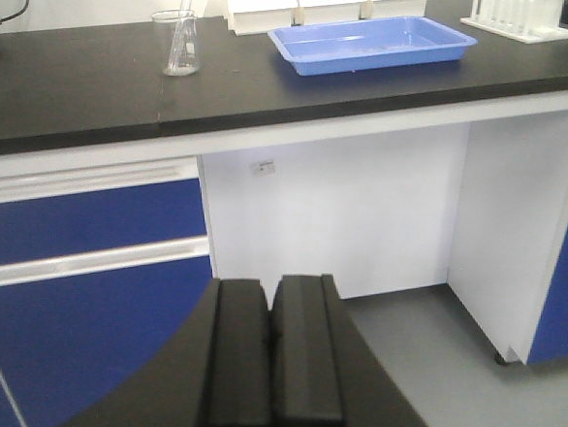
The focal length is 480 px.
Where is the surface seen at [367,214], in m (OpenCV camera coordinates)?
(0.218, 0.004, 1.252)

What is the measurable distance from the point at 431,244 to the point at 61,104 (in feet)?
3.310

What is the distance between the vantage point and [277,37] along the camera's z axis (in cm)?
89.1

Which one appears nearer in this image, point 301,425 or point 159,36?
point 301,425

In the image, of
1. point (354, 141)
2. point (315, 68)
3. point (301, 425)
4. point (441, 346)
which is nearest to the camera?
point (301, 425)

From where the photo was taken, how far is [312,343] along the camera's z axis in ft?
0.299

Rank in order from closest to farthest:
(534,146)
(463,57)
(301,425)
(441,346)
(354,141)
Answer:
(301,425)
(463,57)
(534,146)
(354,141)
(441,346)

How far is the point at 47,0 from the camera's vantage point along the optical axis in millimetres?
1178

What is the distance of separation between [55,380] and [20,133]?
0.470 metres

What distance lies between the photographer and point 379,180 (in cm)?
120.4

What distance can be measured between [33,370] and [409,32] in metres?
0.956

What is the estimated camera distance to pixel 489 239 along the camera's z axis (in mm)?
1173

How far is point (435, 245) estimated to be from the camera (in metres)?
1.351

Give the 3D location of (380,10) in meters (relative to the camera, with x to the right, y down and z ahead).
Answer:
(0.220, -0.464, 1.080)

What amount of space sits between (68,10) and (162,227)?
0.790 meters

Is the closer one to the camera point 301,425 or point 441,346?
point 301,425

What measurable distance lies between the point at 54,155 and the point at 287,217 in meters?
0.650

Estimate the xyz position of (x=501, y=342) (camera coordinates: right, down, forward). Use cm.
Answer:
(52.7, 31.0, 120.4)

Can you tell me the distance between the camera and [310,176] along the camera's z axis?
1.156 metres

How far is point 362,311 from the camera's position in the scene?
1387mm

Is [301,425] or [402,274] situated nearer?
[301,425]

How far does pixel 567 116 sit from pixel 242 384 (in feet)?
3.122

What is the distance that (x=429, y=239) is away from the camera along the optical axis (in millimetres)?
1337
